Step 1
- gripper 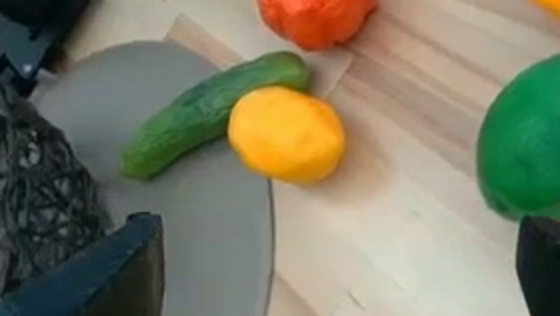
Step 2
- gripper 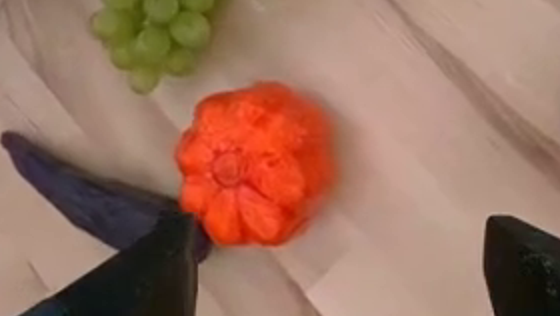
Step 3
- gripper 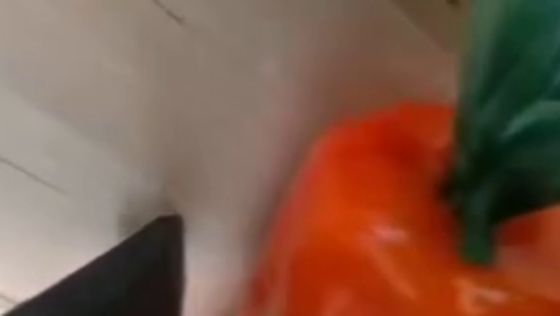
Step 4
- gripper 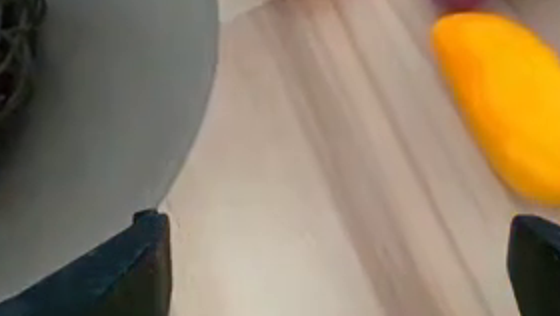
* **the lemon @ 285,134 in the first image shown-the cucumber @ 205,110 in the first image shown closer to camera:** The lemon.
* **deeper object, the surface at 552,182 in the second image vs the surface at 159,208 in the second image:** The surface at 159,208 in the second image.
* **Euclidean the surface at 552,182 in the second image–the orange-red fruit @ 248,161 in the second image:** 0.136 m.
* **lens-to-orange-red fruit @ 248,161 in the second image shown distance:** 0.289 m.
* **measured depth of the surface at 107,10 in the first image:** 0.592 m.
